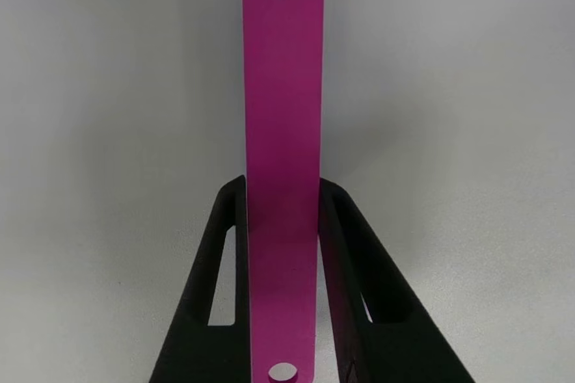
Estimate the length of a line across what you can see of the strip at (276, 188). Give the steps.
Real size: about 1.9 cm
Edges: (246, 188), (319, 188)
Size in the image = 319 - 246 = 73 px
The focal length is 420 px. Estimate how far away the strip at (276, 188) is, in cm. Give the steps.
Depth = focal length * real size / size in the image = 420 * 1.9 / 73 = 10.9 cm
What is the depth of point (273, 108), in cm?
10.4
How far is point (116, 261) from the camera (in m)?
0.14
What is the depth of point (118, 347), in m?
0.15
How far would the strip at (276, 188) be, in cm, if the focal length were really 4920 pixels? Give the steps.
Depth = focal length * real size / size in the image = 4920 * 1.9 / 73 = 128.1 cm
